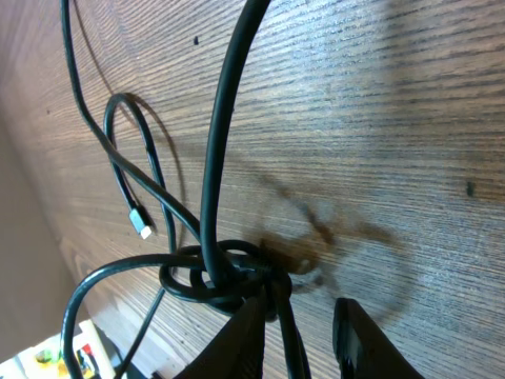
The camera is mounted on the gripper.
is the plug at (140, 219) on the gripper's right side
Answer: no
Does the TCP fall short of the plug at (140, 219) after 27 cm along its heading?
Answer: no
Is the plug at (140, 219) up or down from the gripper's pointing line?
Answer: down
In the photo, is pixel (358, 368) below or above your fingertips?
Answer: below
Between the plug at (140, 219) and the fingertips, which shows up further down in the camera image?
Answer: the fingertips
